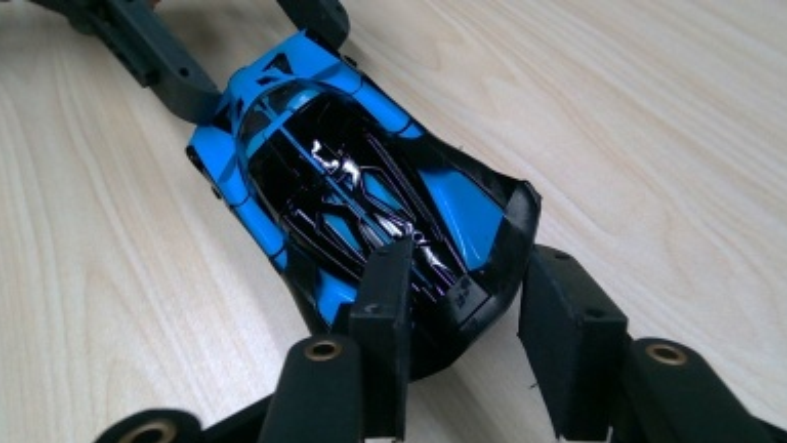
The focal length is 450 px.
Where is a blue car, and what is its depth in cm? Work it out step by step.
Position in the image: (339, 179)
Endpoints: (295, 298), (417, 123)
Size in the image = sqrt((417 - 295)^2 + (298 - 123)^2) = 213 px
True size ≈ 5.5 cm
Distance from the camera = focal length * true size / size in the image = 450 * 5.5 / 213 = 11.6 cm
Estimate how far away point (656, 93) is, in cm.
19.4
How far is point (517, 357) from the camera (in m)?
0.137
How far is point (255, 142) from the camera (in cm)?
14.2
